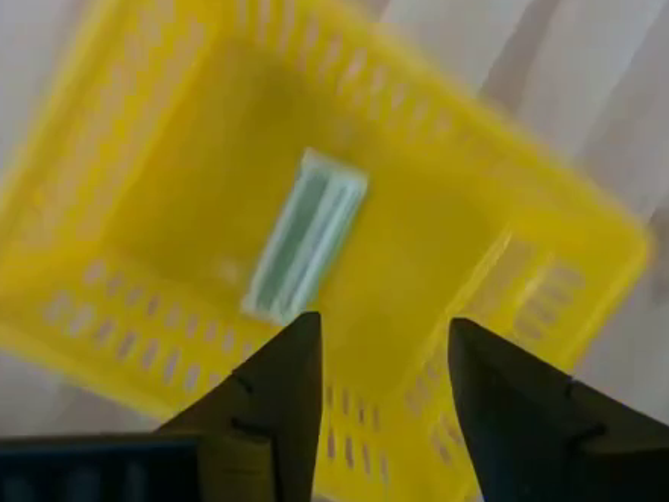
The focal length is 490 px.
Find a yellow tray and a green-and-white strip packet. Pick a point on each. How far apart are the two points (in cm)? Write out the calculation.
Yellow tray: pixel (229, 72), depth ≈ 15.8 cm
Green-and-white strip packet: pixel (328, 193), depth ≈ 17.2 cm
Gap across the image ≈ 4.9 cm
Depth gap = 17.2 - 15.8 = 1.4 cm
Total distance = √(gap across the image² + depth gap²) = √(4.9² + 1.4²) = 5.1 cm
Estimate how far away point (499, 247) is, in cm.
18.4
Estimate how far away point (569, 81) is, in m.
0.179
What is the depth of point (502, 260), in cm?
18.2
